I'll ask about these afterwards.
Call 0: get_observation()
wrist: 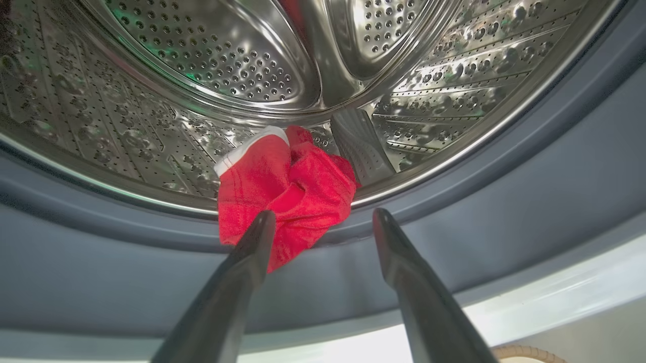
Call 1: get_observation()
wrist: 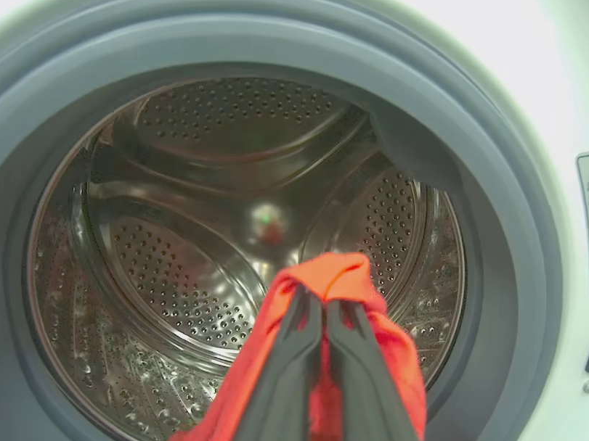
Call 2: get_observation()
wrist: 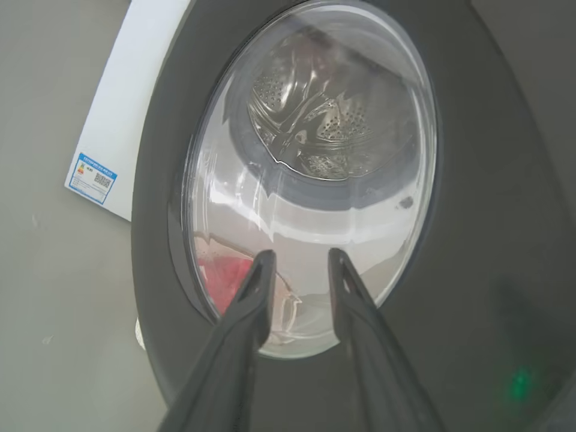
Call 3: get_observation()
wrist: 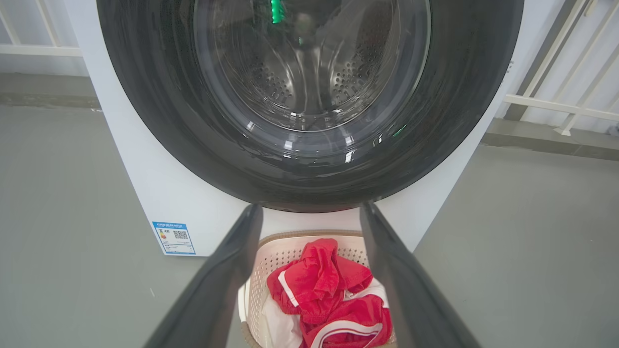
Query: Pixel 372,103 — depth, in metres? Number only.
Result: 0.375
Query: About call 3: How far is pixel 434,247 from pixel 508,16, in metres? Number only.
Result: 0.579
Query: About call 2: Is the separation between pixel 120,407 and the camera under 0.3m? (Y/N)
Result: N
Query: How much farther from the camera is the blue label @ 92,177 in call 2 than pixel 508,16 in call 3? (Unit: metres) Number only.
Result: 0.313
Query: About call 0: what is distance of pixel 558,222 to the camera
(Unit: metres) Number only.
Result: 0.104
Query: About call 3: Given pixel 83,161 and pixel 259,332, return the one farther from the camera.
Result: pixel 83,161
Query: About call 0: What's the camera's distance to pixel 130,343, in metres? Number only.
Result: 0.106
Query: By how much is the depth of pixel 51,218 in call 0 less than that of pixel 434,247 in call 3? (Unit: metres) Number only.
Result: 0.560
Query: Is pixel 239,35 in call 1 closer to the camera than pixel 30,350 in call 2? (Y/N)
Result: Y
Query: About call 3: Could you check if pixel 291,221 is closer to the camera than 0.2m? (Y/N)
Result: N
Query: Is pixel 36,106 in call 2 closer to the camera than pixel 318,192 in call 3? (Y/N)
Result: N
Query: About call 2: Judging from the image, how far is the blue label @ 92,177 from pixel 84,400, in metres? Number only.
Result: 0.380
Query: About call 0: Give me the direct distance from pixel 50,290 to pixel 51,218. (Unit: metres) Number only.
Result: 0.038
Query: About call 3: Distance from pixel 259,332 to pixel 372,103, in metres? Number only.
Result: 0.431
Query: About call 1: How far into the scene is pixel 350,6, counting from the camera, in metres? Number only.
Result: 0.130
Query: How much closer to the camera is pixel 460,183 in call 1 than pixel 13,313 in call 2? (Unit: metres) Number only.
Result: 0.292
